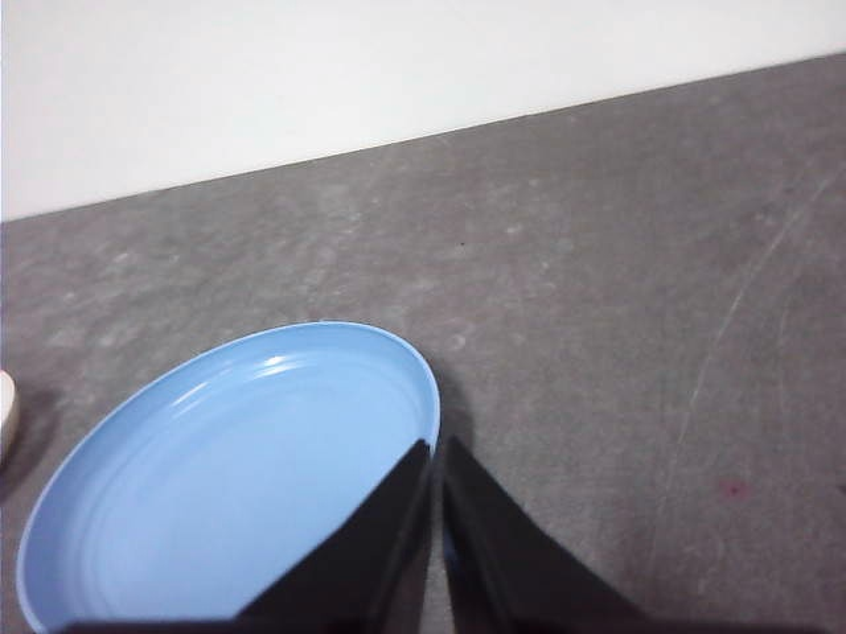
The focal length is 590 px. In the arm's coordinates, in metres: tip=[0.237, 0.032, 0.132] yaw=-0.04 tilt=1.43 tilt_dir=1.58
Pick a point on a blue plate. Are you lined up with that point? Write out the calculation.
Blue plate: at (213, 481)
Going straight down, the gripper lands: below the image
Offset right in the image ≈ -0.148 m
Offset up in the image ≈ 0.130 m
Image right, in the arm's axes = (cos(yaw), sin(yaw)) = (cos(-0.04), sin(-0.04)) = (0.999, -0.040)
Image up, in the arm's axes = (-sin(yaw), cos(yaw)) = (0.040, 0.999)
Move = offset right × image right + offset up × image up = -0.148 × (0.999, -0.040) + 0.130 × (0.040, 0.999) = (-0.143, 0.136) m
Goal = tip + move = (0.237, 0.032) + (-0.143, 0.136) = (0.094, 0.168) m
Length of the move = √((-0.143)² + 0.136²) = 0.197 m
Lined up (within 0.02 m)? 0.197 ≥ 0.02, so no
